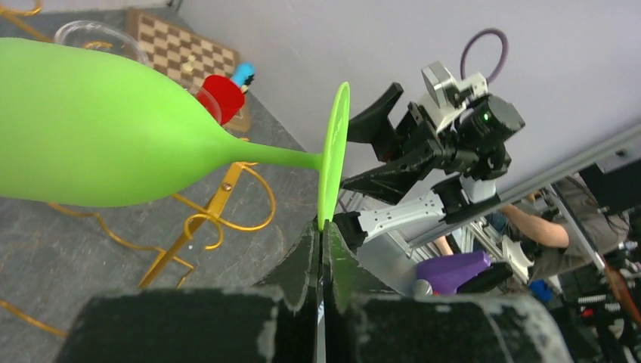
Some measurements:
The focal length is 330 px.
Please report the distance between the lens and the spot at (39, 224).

18.9 inches.

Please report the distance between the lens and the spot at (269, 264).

27.2 inches.

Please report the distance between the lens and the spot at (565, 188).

43.1 inches.

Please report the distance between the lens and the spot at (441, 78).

14.9 inches.

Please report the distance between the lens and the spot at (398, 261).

38.4 inches.

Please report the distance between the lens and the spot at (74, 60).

5.5 inches.

